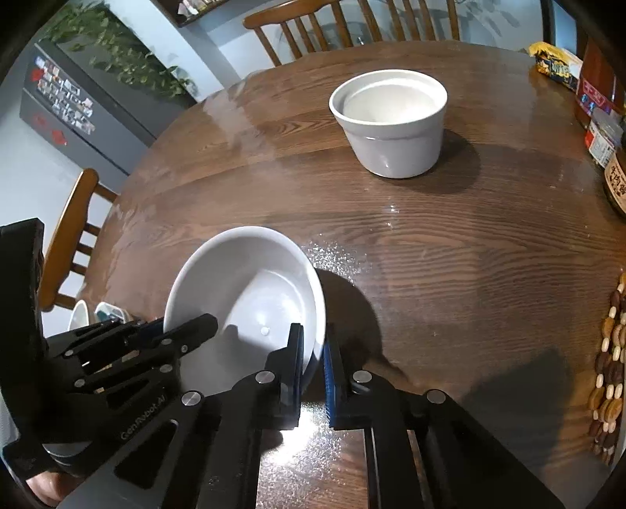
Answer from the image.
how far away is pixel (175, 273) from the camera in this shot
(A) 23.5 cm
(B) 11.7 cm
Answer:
A
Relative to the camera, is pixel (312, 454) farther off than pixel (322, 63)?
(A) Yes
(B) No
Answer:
B
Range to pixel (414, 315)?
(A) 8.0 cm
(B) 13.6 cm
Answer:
B
